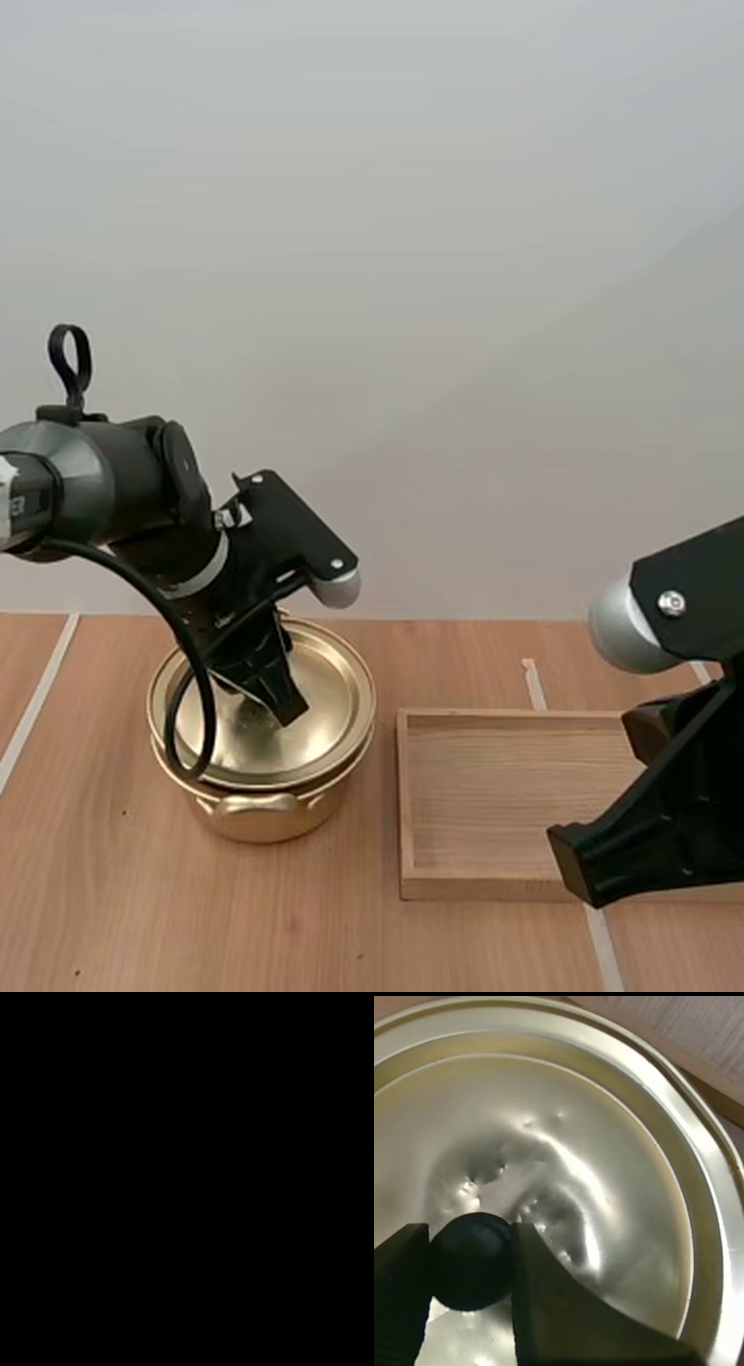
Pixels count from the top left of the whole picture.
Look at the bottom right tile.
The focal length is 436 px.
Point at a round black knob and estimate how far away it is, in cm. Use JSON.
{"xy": [472, 1267], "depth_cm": 11.9}
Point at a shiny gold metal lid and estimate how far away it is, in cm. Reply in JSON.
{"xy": [520, 1137], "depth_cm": 14.5}
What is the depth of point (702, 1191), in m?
0.14
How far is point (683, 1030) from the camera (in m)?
0.21
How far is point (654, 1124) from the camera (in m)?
0.14
